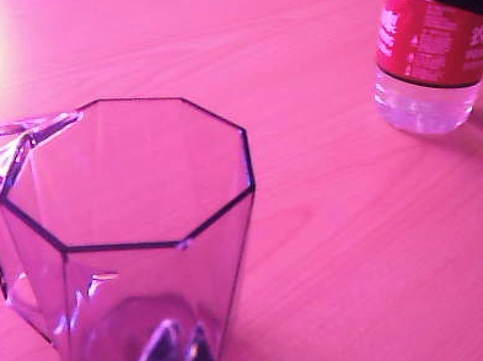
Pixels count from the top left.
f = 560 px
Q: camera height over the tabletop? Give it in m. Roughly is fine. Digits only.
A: 0.22
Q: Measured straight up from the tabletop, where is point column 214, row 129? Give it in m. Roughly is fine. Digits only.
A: 0.10
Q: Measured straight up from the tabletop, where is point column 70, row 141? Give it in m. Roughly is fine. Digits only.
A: 0.09
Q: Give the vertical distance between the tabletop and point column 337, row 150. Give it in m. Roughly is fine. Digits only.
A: 0.00
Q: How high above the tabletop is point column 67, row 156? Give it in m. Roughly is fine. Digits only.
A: 0.09
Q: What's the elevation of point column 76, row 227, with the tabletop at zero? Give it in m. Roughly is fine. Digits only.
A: 0.05
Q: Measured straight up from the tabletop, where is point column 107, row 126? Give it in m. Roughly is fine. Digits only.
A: 0.09
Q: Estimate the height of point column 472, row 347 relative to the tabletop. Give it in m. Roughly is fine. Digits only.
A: 0.00
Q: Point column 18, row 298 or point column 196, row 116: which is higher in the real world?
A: point column 196, row 116
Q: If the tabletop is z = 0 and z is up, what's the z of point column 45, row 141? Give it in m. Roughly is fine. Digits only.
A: 0.10
